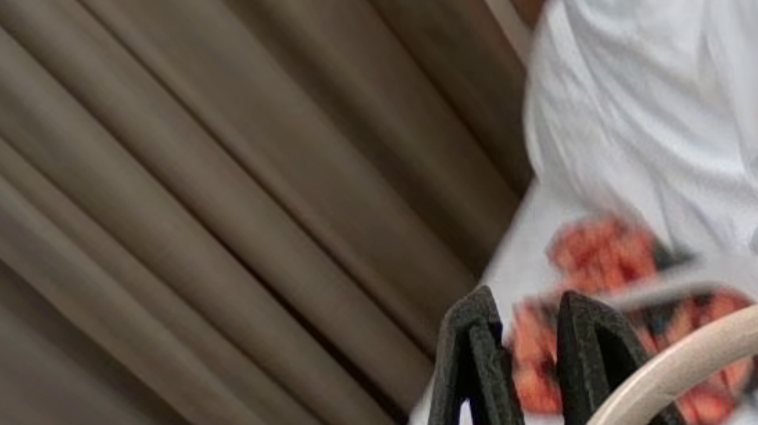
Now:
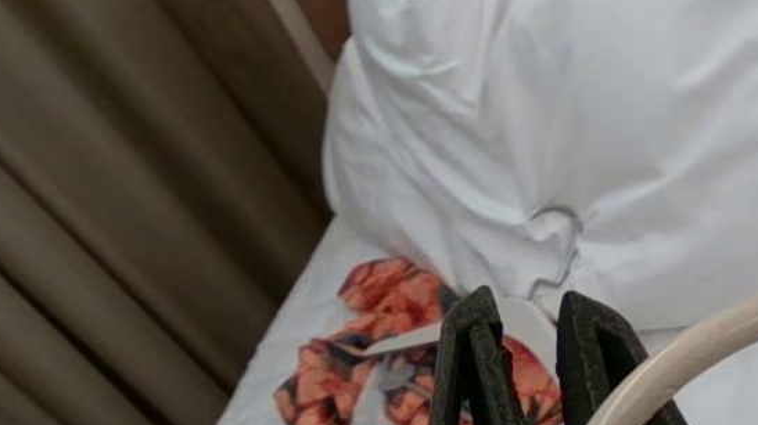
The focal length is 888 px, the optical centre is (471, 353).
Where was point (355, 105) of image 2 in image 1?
[561, 70]
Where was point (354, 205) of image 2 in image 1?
[559, 168]
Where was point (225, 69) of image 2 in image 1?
[419, 47]
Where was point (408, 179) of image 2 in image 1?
[618, 138]
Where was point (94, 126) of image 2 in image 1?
[304, 109]
